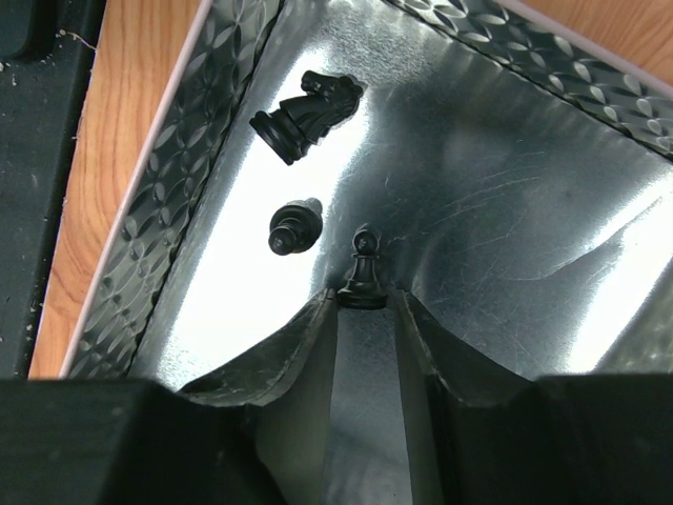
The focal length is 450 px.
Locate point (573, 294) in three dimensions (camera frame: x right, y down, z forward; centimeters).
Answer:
(7.8, 1.4, 14.3)

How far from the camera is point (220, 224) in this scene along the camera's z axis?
15.2 centimetres

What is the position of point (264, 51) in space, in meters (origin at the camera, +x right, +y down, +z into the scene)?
(-0.021, -0.060, 0.136)

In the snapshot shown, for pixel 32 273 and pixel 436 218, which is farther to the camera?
pixel 32 273

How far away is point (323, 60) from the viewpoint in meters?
0.135

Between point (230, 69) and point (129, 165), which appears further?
point (129, 165)

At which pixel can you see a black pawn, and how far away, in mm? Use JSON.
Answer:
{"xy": [361, 266], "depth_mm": 145}

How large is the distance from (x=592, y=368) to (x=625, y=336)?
1.5 cm

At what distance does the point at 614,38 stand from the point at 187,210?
14.0 cm

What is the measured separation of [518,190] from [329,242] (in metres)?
0.063

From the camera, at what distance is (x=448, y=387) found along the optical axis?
0.071 metres

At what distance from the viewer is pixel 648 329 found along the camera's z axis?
0.468ft

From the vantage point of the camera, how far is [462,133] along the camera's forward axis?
13.6 centimetres

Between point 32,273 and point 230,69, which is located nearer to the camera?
point 230,69

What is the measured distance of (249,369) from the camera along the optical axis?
0.085 metres

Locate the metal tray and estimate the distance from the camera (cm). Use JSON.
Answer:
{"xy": [558, 95], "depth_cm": 12.8}

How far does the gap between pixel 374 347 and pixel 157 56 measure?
0.119 metres

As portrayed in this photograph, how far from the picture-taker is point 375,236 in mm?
147

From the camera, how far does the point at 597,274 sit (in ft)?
0.460
